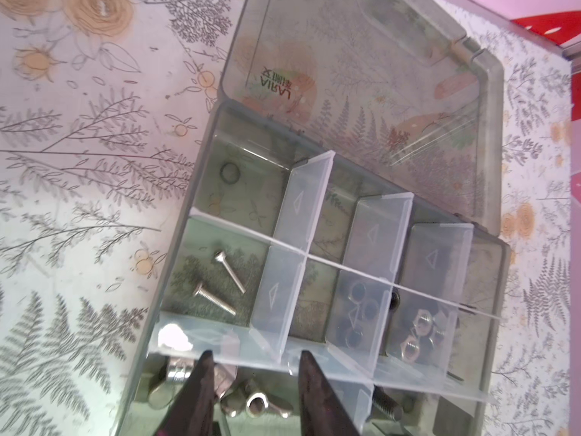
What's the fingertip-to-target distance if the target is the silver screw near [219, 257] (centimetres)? 10.1 cm
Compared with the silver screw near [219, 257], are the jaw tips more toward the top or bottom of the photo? bottom
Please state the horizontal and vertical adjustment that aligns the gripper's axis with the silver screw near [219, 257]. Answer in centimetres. left by 3.0 cm, then down by 2.5 cm
